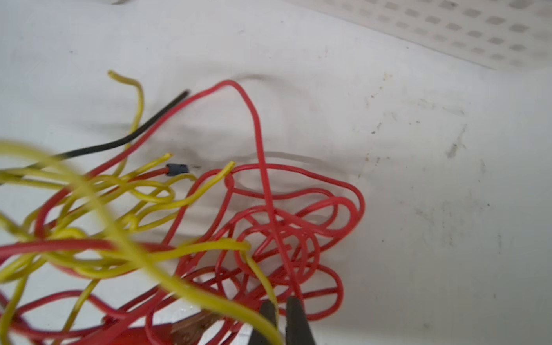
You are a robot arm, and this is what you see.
From this vantage point, how far off is the surface at <453, 285> in meters? Just the number.
Answer:
0.141
Depth of the surface at <447, 96> from the viewer in meters? Just the number.
Answer:
0.156
the camera and the surface at <474, 55> more than 0.06 m apart?
Answer:
yes
What's the distance from my viewpoint to the surface at <30, 112> in meters? Just the number.
Answer:
0.168
Can you estimate how far the surface at <474, 55> is from the surface at <30, 112> in meters? Just the number.
Answer:
0.271
From this vantage point, how far off is the surface at <333, 220> in meters? Just the number.
Answer:
0.147
What's the range from the camera to the surface at <457, 241> in meters? Just the number.
Answer:
0.144
